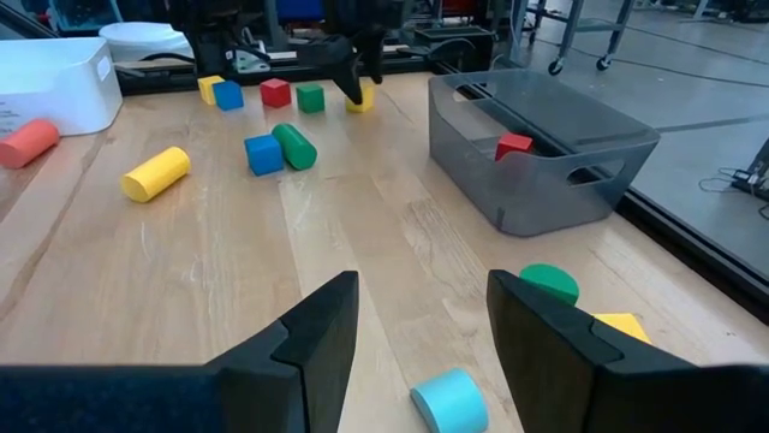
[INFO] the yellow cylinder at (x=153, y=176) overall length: 65 mm
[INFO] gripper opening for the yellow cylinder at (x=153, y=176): 28 mm
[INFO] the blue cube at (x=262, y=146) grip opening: 34 mm
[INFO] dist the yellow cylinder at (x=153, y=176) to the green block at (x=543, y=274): 346 mm
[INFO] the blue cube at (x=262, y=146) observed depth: 396 mm
